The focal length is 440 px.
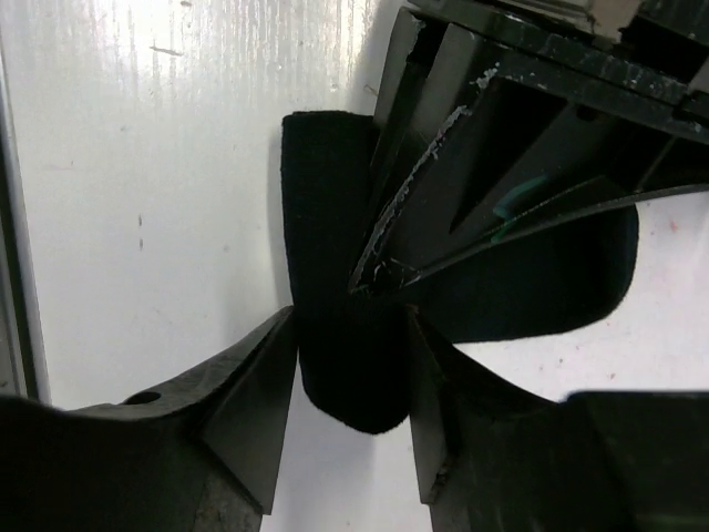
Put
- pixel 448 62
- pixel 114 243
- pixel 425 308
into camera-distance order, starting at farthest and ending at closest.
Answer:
1. pixel 425 308
2. pixel 114 243
3. pixel 448 62

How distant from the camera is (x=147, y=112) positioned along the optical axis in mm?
135

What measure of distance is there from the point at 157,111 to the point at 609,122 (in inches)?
5.11

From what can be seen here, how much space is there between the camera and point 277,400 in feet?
0.41

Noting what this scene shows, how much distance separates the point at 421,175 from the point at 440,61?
27mm

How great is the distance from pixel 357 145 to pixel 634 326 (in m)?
0.16

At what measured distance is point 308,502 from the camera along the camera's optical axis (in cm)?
18.7

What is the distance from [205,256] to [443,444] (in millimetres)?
106

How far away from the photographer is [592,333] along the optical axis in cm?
19.6

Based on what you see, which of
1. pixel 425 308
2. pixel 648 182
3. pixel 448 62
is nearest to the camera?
pixel 448 62

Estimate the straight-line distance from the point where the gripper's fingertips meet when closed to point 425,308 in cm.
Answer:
3.4

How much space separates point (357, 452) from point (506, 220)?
0.391 feet

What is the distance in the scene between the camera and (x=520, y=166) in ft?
0.36

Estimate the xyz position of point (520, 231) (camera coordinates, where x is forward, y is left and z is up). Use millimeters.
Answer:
(127, -46, 10)

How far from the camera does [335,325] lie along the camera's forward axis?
0.15m

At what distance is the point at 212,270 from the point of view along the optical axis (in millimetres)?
152

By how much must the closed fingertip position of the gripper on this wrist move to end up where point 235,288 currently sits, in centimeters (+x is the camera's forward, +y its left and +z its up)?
(0.7, 4.1, 0.9)

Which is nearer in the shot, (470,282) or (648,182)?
(648,182)

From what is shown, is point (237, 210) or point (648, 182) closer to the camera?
point (648, 182)

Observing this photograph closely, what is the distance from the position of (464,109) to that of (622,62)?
32 millimetres

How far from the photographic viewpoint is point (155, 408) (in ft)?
0.22

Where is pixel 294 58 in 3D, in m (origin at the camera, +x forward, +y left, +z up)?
(0.140, 0.022, 0.066)

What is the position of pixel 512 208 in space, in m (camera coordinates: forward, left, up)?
(0.124, -0.042, 0.016)

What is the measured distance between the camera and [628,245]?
17.4cm

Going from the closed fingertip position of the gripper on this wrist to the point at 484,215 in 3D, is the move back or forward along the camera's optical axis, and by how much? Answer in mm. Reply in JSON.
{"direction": "back", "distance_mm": 27}

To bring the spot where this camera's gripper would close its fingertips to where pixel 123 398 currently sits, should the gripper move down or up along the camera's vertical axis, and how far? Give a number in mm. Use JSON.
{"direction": "down", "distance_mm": 31}

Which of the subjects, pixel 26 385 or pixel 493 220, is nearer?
pixel 493 220
